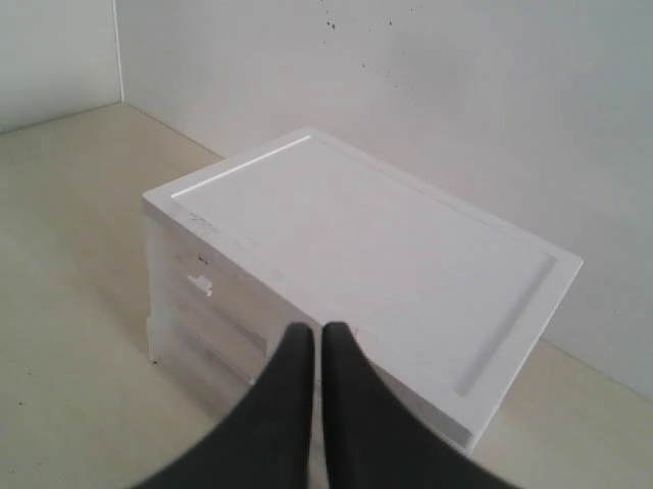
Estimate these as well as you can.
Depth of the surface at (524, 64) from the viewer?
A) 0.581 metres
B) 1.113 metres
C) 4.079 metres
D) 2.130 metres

A

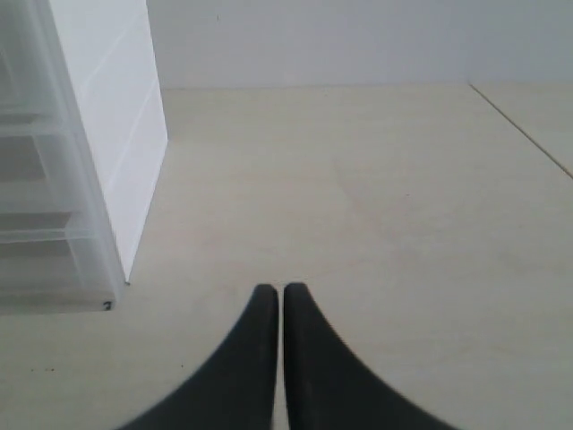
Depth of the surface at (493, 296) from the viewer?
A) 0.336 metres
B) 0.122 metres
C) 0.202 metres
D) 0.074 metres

A

